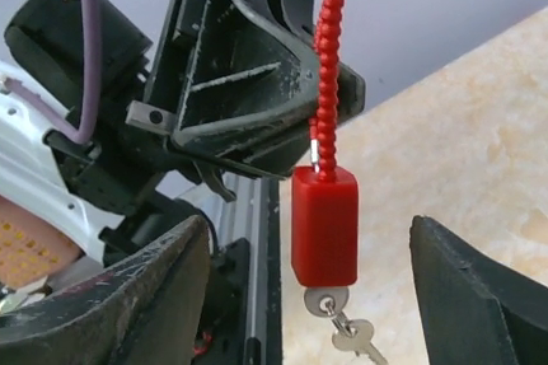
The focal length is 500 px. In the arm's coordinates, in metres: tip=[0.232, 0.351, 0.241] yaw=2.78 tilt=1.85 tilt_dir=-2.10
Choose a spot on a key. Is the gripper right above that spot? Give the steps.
Key: pixel (328, 302)
Where the gripper would land: (314, 225)
Gap right in the picture ≈ -0.008 m (measured in the arm's xy plane; from this camera angle, the point appears right of the landing spot)
Gap up in the picture ≈ -0.008 m
Picture right, in the arm's axes = (cos(yaw), sin(yaw)) = (cos(2.78), sin(2.78)) = (-0.935, 0.354)
Picture up, in the arm's axes = (-sin(yaw), cos(yaw)) = (-0.354, -0.935)
Move = gap right × picture right + gap up × picture up = -0.008 × (-0.935, 0.354) + (-0.008) × (-0.354, -0.935) = (0.010, 0.005) m
Target = tip + move = (0.232, 0.351) + (0.010, 0.005) = (0.242, 0.356) m
Distance to move = √(0.010² + 0.005²) = 0.011 m
Lined up (within 0.02 m)? 0.011 < 0.02, so yes
